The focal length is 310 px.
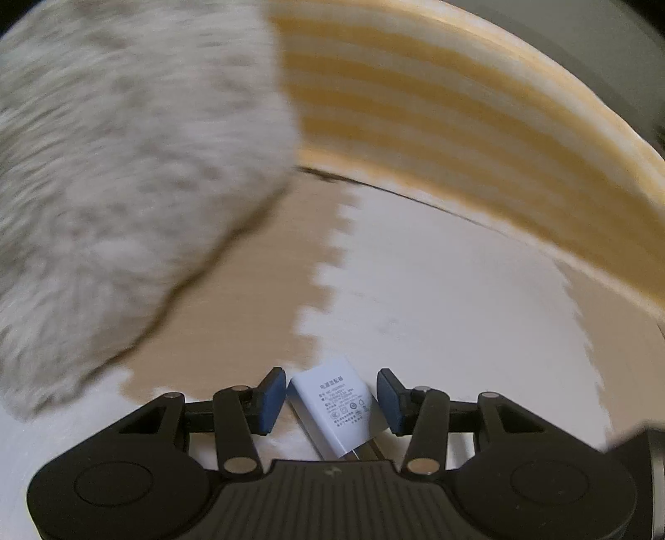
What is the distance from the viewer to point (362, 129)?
0.299 metres

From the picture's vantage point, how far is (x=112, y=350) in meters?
0.139

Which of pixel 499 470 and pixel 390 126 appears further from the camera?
pixel 390 126

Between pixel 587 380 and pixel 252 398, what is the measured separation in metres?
0.302

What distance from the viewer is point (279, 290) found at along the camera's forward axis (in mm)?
219

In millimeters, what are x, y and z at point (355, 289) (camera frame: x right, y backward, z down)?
(18, -234, -10)

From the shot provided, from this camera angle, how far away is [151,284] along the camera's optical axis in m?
0.144

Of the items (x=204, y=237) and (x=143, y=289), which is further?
(x=204, y=237)

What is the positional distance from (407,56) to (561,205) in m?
0.246

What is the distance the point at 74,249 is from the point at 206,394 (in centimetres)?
10.5

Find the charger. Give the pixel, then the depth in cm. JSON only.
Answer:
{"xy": [332, 409], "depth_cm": 13.7}

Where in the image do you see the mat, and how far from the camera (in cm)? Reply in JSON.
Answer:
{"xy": [436, 290], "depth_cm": 25.2}

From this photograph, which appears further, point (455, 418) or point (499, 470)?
point (455, 418)

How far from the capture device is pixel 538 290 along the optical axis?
289 mm

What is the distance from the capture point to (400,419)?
104 millimetres

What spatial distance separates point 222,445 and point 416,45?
0.314 meters

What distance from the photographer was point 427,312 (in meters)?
0.234

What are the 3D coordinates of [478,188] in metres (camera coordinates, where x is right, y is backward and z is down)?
(0.174, -0.320, -0.136)

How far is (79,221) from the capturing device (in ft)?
0.328
